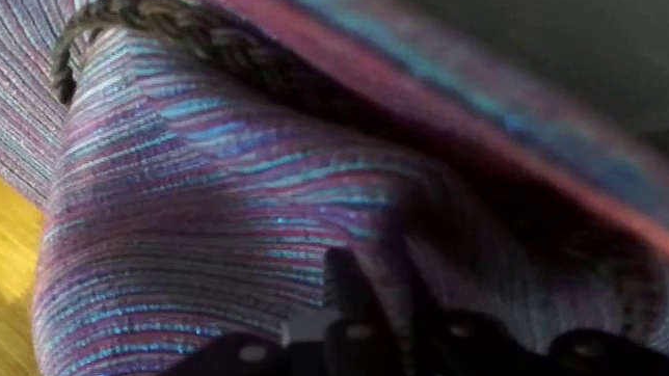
> distance from camera to pixel 315,342? Measure in millimetres. Leave out the unit.
133
> What's the depth to pixel 28,370? Measure in millimetres. Leave out the unit.
1236
> How much distance separates the camera from pixel 214,373? Measure in millimetres. Leave out the unit.
112
> Depth to pixel 241,346, please. Measure in millimetres. Leave out the unit.
119
> How far away does pixel 325,284 sit from the point where this was shot? Measure in millimetres. Leave out the unit.
158
